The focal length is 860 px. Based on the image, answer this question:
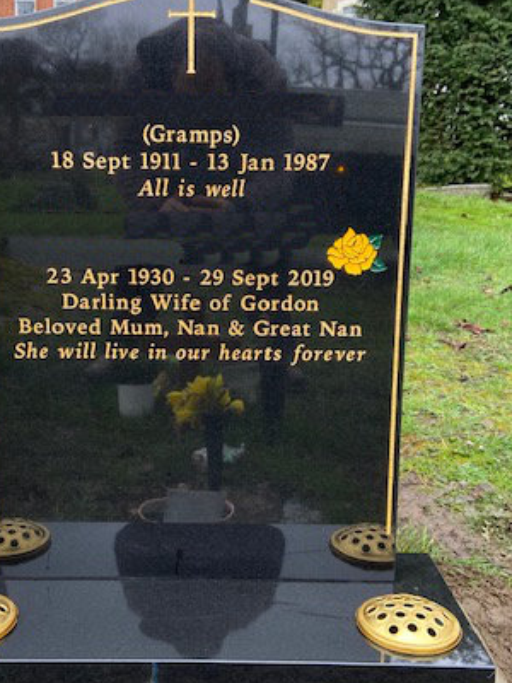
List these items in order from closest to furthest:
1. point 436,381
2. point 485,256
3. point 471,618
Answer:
point 471,618
point 436,381
point 485,256

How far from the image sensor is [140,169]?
2.61 meters

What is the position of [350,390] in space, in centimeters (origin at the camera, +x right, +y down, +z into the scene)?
(31, 16, 284)

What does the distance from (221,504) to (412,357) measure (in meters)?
3.11

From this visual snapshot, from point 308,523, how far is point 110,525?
0.67 metres

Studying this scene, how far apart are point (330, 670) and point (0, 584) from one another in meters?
1.06

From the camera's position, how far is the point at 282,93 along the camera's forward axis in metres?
2.60

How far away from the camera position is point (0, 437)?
9.16 ft

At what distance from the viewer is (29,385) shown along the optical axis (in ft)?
9.06

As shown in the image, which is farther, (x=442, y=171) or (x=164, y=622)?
(x=442, y=171)

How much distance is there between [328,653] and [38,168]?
1639 millimetres

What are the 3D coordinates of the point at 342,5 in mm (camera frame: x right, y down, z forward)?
(2426, -9493, 24598)

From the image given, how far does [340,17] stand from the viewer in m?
2.56

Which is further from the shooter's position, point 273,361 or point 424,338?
point 424,338

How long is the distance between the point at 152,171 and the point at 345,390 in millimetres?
933

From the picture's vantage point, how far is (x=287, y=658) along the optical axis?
2358mm

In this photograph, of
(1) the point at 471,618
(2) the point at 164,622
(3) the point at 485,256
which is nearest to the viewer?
(2) the point at 164,622

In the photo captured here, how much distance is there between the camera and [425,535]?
348 centimetres

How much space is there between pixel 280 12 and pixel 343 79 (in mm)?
270

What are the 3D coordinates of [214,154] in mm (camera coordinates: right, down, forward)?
(-128, -568, 2620)

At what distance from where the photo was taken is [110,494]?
2876 mm

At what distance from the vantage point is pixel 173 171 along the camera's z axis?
2.62m

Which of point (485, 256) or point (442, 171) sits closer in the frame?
point (485, 256)
